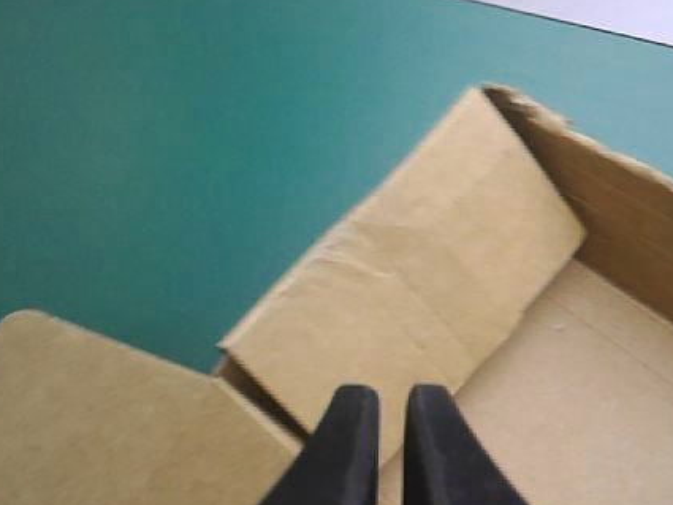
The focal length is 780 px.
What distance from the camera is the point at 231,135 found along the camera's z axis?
0.51 metres

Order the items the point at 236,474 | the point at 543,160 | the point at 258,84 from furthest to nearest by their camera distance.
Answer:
the point at 258,84
the point at 543,160
the point at 236,474

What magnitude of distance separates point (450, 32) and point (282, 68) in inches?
4.60

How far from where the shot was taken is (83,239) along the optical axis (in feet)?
1.61

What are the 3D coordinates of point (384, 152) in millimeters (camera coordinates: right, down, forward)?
(30, -63, 493)

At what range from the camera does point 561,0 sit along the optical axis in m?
0.53

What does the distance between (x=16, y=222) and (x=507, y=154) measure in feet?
1.02

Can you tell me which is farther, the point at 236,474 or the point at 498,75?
the point at 498,75

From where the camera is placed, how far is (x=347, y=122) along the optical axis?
50.6 cm

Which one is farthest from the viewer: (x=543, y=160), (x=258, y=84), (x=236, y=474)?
(x=258, y=84)

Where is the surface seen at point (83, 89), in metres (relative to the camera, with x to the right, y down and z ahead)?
(-0.171, -0.111, 0.540)

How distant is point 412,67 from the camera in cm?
51.9

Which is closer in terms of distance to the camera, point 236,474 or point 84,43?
point 236,474

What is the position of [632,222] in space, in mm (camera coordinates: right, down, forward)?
(142, -14, 369)

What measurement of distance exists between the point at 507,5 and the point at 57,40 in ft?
1.03

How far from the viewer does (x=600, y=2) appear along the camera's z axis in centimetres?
52.5

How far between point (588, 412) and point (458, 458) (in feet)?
1.11

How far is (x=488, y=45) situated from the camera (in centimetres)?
52.0

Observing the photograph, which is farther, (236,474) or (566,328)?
(566,328)

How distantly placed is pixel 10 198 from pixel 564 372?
0.35 m

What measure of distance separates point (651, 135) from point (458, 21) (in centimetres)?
15.2

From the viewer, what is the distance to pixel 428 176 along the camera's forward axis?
35.2 cm

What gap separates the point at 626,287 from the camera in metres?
0.43
